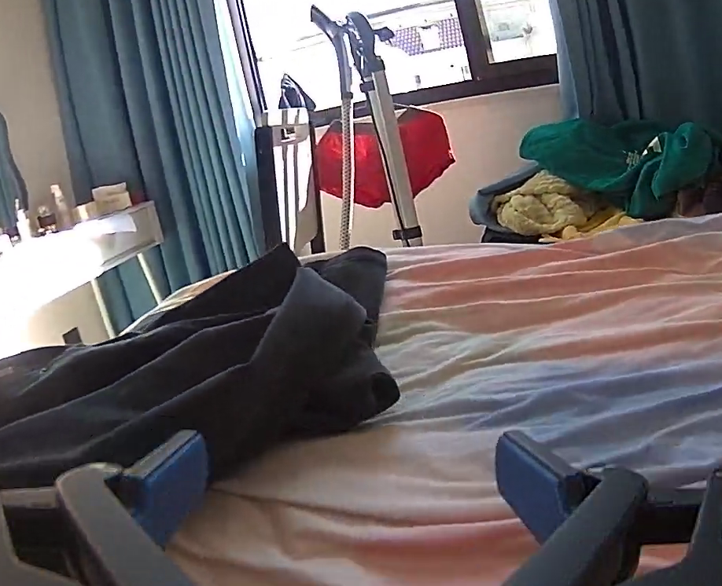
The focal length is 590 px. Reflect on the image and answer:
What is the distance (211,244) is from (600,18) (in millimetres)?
1616

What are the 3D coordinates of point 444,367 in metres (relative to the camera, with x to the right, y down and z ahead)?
(0.082, 0.073, 0.570)

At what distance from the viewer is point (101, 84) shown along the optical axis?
6.839 ft

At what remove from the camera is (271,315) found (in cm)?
51.0

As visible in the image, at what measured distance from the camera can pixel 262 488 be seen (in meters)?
0.413

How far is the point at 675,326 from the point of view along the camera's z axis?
52.9cm

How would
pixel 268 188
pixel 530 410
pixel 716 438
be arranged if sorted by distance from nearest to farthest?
pixel 716 438 → pixel 530 410 → pixel 268 188

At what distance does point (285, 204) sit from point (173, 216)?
1.010m

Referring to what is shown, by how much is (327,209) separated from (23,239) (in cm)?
104.7

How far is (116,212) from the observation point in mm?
1983

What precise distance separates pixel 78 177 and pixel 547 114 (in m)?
1.863

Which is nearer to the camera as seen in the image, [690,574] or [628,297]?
[690,574]

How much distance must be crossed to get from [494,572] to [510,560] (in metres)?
0.013

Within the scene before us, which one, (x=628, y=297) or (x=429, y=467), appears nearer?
(x=429, y=467)

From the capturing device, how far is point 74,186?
2223 mm

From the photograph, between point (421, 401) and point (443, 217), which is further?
point (443, 217)

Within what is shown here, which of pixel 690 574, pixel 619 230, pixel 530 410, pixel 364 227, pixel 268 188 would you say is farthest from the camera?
pixel 364 227

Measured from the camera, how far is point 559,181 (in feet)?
5.392

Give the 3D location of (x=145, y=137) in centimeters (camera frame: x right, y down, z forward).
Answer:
(-84.3, -61.4, 214.1)

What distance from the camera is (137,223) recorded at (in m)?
1.990

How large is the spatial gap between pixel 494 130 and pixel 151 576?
2.075m

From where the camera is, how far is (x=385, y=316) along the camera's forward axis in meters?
0.696

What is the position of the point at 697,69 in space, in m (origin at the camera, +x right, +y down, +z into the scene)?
(1.104, -0.738, 1.595)
